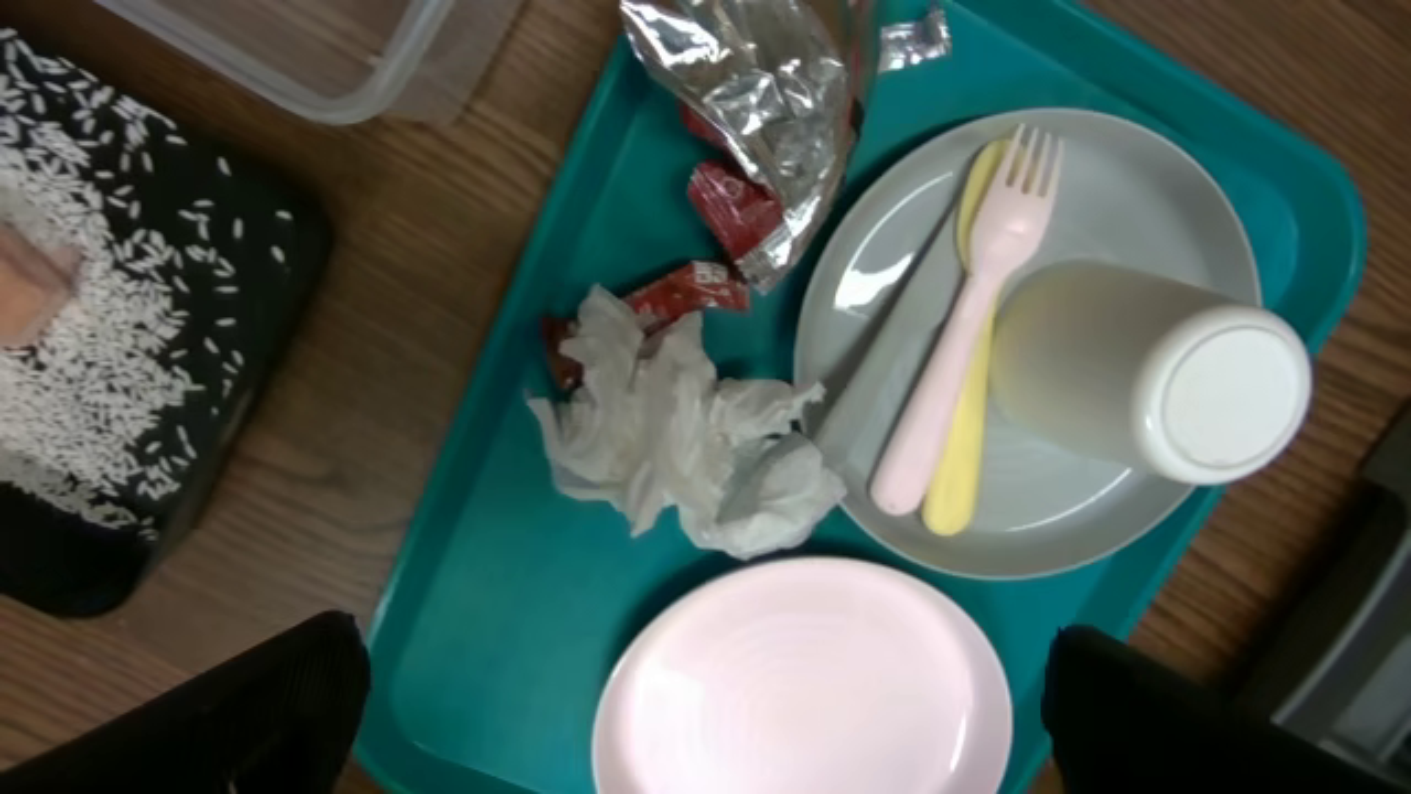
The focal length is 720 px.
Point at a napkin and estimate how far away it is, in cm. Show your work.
Pixel: (669, 437)
Opposite edges: (633, 534), (724, 380)
Span in pixels = sqrt((724 - 633)^2 + (534 - 380)^2) = 179 px
True span: about 6.5 cm
Depth = focal length * true span / span in pixels = 720 * 6.5 / 179 = 26.1 cm
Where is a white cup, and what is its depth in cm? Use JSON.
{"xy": [1154, 373], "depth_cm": 21.3}
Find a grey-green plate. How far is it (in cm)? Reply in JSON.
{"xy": [1143, 212], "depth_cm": 28.2}
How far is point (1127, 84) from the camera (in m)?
0.269
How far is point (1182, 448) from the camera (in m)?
0.217
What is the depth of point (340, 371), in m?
0.289
